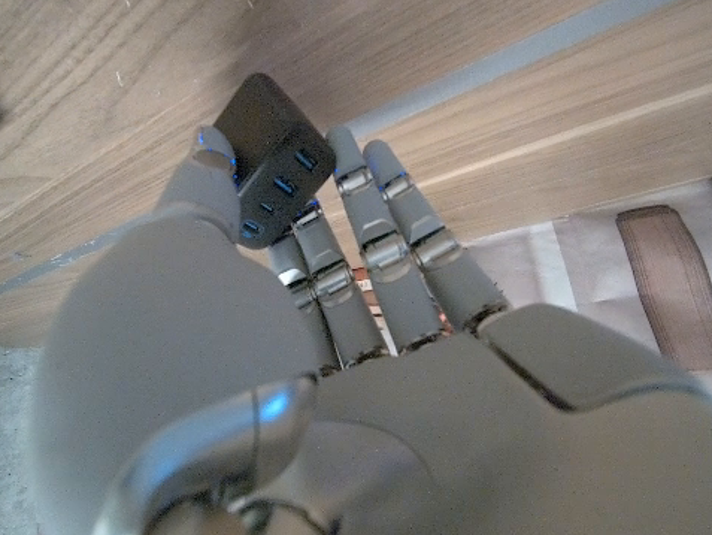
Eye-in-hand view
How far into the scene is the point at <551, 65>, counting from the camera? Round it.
About 21cm
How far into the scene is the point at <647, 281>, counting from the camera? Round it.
About 38cm
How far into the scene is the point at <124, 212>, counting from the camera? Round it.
About 28cm
